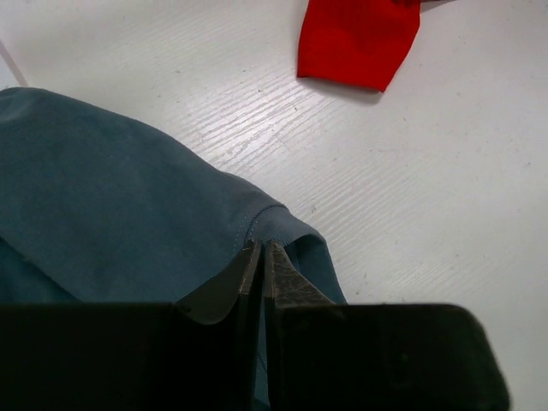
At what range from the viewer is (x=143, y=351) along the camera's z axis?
0.032 meters

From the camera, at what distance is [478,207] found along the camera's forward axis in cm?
24.4

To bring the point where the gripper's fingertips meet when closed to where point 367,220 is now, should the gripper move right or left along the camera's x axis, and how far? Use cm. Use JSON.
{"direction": "right", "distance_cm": 6.9}

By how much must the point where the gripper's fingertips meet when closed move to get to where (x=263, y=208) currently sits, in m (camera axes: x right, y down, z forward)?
(-0.001, -0.017, 0.016)

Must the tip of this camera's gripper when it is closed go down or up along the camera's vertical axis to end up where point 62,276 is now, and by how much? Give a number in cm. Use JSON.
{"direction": "down", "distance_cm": 2.0}

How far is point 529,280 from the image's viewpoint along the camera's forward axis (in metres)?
0.243

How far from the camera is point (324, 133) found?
0.772 ft

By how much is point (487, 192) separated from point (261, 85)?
0.600ft

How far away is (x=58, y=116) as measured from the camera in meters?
0.194

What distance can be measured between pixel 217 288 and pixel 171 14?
218 millimetres

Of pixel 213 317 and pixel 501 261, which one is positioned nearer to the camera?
pixel 213 317

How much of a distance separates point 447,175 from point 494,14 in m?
0.140

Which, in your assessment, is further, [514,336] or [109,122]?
[514,336]

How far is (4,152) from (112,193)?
0.198 ft

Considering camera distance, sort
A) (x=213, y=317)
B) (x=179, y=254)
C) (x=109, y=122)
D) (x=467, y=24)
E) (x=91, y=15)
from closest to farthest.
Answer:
(x=213, y=317), (x=179, y=254), (x=109, y=122), (x=91, y=15), (x=467, y=24)

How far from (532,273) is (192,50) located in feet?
0.959

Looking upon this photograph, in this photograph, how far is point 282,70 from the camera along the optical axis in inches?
9.29

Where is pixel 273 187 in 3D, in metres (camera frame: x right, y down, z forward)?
(-0.002, -0.016, 0.227)

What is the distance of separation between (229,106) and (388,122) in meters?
0.115

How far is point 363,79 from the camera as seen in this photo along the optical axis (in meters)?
0.230

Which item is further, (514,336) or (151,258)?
(514,336)

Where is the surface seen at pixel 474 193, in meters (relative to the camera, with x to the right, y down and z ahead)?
(0.146, -0.012, 0.245)

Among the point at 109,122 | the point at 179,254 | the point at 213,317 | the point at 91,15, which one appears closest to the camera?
the point at 213,317

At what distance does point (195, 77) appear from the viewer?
0.746 feet

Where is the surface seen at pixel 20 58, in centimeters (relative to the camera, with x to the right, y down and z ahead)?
(-16.5, -9.8, 21.4)

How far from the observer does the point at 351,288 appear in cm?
22.6

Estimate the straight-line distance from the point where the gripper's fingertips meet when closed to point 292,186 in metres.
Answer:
0.087
